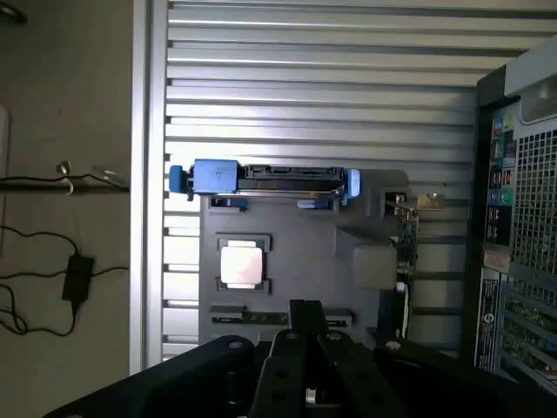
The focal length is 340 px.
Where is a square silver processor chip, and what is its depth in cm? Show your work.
Position in the image: (240, 261)
Edges: (220, 267), (262, 267)
Size in the image = 262 − 220 = 42 px
True size ≈ 4.3 cm
Depth = focal length × true size ÷ size in the image = 340 × 4.3 ÷ 42 = 34.8 cm
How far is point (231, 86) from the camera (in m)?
0.367
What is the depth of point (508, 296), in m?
0.333
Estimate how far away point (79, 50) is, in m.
1.224
